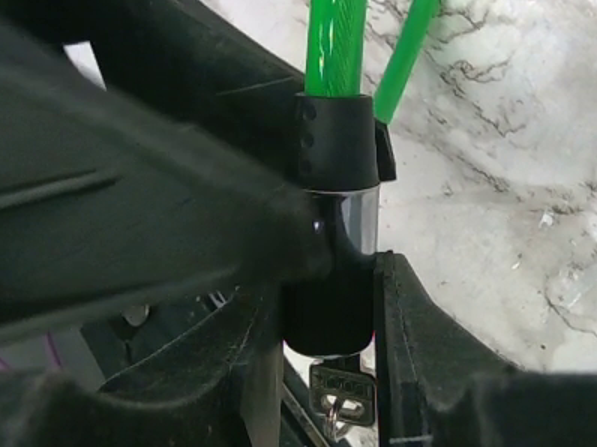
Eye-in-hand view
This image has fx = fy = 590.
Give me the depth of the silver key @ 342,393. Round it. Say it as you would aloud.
Six inches.
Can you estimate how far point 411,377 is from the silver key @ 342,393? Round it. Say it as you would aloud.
Three inches.
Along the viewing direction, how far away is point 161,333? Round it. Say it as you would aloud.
Seventeen inches.
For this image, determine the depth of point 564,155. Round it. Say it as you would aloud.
Ten inches.
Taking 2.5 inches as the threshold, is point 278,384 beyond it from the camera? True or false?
True.
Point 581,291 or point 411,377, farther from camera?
Point 581,291.
